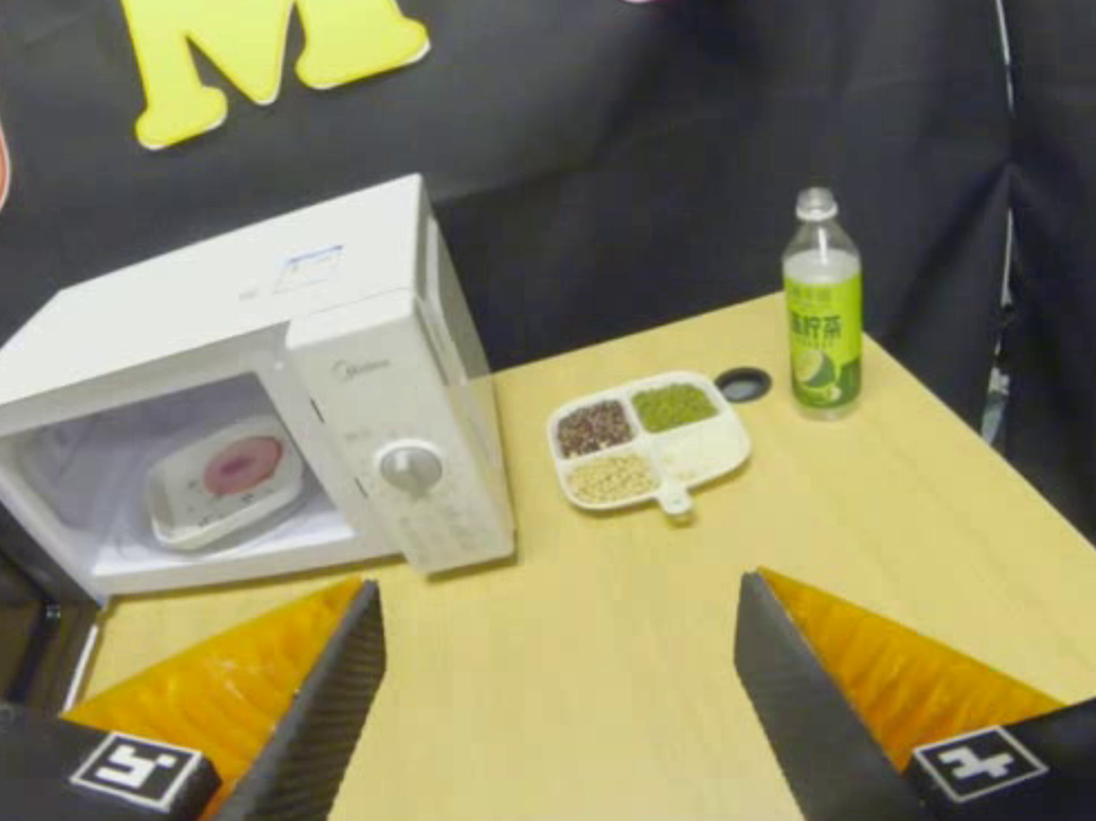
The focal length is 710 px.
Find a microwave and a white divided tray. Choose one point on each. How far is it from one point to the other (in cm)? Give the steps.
Microwave: at (222, 427), depth ≈ 70.7 cm
White divided tray: at (639, 471), depth ≈ 55.3 cm
Offset across the image ≈ 41.9 cm
Depth offset = 70.7 - 55.3 = 15.4 cm
Total distance = sqrt(offset across the image^2 + depth offset^2) = sqrt(41.9^2 + 15.4^2) = 44.6 cm
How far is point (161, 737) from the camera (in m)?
0.08
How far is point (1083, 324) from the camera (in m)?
0.78
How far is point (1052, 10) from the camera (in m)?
0.63
